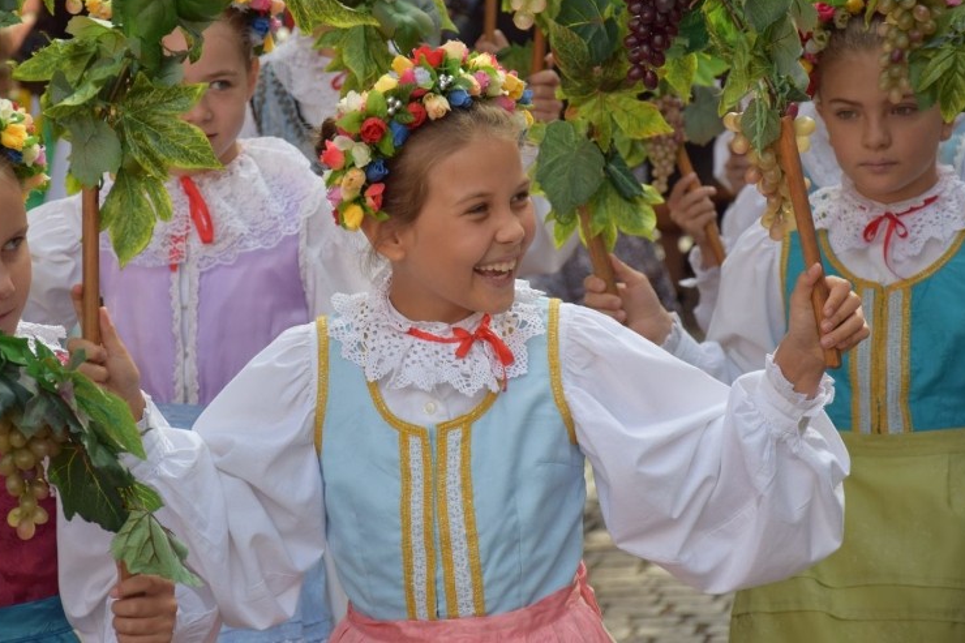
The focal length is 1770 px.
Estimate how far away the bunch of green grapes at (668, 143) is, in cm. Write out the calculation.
Endpoints: (677, 98), (654, 187)
Physical span ≈ 21.6 cm
Span in the image = √((677 - 654)² + (187 - 98)²) = 92 px
Depth = focal length · physical span / span in the image = 1770 · 21.6 / 92 = 415.6 cm
